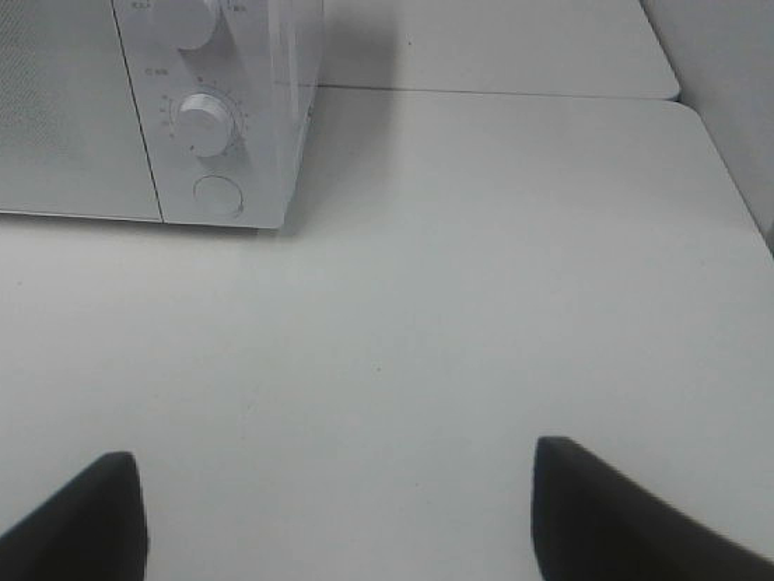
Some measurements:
What is the forward (approach-axis) distance from the jaw tips to the round button at (219, 196)? A rough figure will do.
Answer:
approximately 40 centimeters
From the wrist camera, does the round button at (219, 196) show up left or right of the gripper?
Answer:
left
